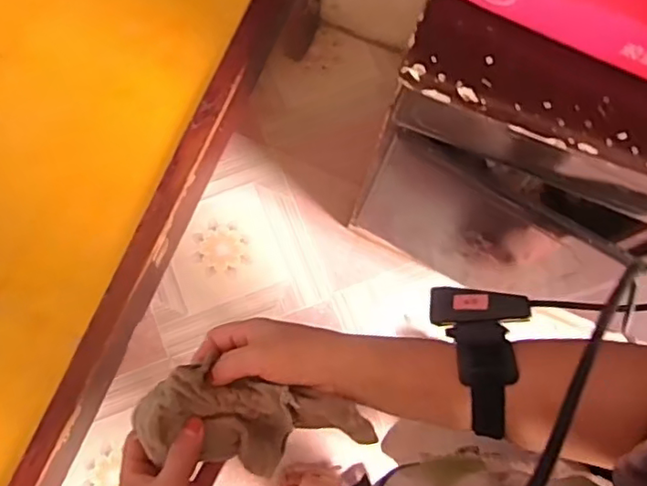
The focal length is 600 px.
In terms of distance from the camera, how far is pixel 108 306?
1042mm

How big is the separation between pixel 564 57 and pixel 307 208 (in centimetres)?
88.0

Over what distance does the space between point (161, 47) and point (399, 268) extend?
0.76m

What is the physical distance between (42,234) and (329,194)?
0.75 metres

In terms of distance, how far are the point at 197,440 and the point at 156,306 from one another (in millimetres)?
1074

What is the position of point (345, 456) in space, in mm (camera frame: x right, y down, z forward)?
(47, 503, 1405)

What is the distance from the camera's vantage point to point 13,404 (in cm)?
97.6

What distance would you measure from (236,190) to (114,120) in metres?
0.50

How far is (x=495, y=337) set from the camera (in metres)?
0.44

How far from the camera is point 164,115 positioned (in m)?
1.11

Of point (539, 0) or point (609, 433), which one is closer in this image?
point (609, 433)

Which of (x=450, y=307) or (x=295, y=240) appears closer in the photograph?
(x=450, y=307)

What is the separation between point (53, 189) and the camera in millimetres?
1052

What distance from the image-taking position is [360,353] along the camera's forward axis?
16.80 inches

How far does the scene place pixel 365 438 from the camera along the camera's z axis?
0.43m

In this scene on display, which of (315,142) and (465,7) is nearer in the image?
(465,7)

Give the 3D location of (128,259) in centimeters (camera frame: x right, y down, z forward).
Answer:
(-35.8, 3.1, 105.8)

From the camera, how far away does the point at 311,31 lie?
1.64 metres

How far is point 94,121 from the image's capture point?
1099 millimetres

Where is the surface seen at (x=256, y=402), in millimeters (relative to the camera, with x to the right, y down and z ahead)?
(-52, 121, 448)

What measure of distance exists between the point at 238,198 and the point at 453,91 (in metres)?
0.90

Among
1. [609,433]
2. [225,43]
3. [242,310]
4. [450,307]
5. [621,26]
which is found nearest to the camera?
[609,433]

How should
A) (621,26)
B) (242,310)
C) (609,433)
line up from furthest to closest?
(242,310)
(621,26)
(609,433)
